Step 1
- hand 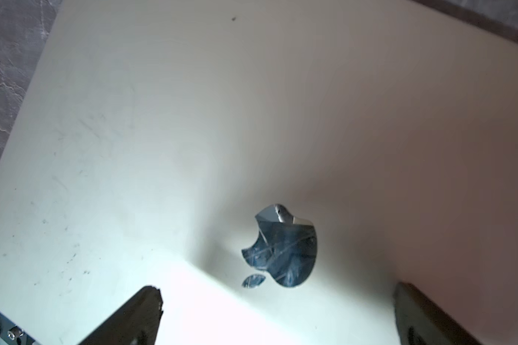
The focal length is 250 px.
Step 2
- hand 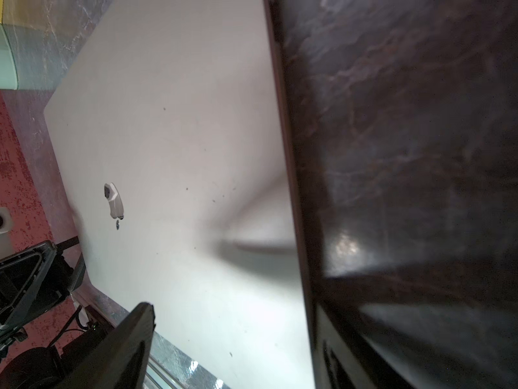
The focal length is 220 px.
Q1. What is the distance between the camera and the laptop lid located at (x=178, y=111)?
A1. 10.2 cm

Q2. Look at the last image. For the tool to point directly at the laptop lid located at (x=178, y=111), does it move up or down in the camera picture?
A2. Up

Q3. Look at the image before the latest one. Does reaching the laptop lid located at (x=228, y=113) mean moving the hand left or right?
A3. Left

